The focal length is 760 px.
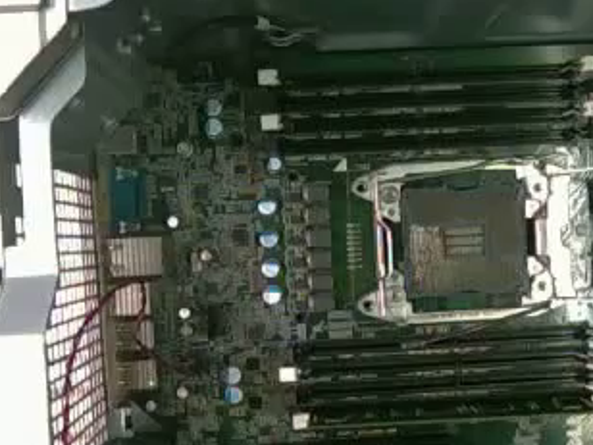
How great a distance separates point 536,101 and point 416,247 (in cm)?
8.8

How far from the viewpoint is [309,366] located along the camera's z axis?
352 mm

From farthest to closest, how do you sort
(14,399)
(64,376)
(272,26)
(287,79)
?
(287,79) → (272,26) → (64,376) → (14,399)

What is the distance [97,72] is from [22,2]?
3.8 cm

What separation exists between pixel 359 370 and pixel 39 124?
19.2cm

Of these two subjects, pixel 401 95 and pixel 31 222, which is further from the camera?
pixel 401 95

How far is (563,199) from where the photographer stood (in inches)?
13.68

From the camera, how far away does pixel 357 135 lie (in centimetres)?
35.7

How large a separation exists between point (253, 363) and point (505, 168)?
0.150 metres

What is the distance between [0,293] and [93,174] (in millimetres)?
110

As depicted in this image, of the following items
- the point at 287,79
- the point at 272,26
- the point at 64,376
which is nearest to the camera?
the point at 64,376

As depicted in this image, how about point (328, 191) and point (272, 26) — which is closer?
point (272, 26)

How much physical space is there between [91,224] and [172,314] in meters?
0.061

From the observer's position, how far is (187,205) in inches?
14.14

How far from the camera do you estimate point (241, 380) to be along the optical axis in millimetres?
356

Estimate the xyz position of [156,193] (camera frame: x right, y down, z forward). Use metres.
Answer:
(-0.065, -0.013, 0.359)

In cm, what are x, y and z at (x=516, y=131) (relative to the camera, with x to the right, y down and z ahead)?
(10.4, -4.2, 35.5)

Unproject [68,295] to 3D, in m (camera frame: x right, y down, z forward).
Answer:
(-0.083, 0.027, 0.278)

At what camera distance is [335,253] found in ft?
1.169

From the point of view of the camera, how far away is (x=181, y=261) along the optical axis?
14.11 inches

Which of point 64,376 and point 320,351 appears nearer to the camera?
point 64,376

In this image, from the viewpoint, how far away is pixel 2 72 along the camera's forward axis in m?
0.215

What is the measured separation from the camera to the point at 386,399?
1.157 feet
